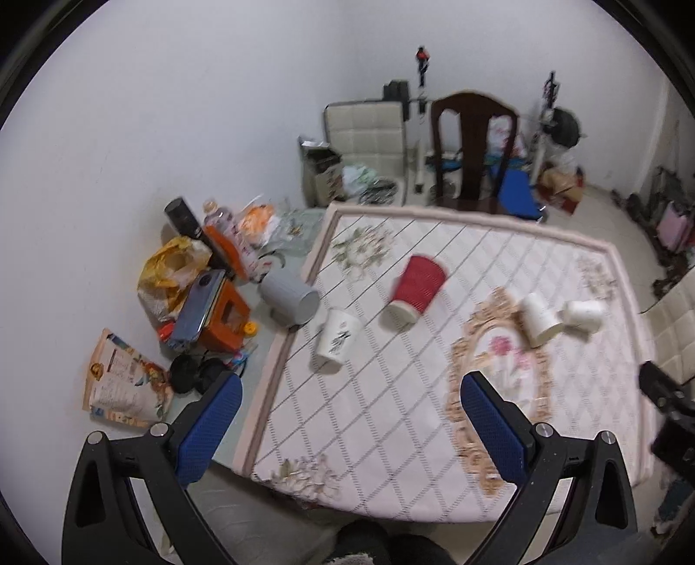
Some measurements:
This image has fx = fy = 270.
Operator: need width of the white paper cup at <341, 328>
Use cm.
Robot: 5.6 centimeters.
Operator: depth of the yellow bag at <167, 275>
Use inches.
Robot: 17.1 inches.
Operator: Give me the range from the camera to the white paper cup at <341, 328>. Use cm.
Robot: 43.5 centimeters.
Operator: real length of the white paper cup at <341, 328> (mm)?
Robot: 84 millimeters.
